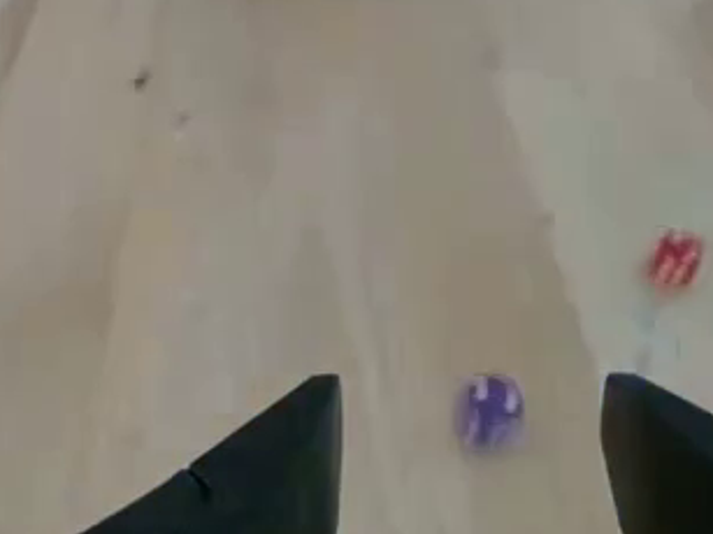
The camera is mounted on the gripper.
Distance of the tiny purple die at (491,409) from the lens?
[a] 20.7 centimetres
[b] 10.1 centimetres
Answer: [a]
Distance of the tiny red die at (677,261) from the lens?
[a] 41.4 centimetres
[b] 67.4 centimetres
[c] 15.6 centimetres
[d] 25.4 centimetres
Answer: [d]
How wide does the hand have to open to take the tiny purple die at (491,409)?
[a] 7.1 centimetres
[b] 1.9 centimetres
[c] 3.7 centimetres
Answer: [b]
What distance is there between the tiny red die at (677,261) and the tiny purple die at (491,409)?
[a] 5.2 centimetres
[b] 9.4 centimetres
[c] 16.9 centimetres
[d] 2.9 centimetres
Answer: [b]
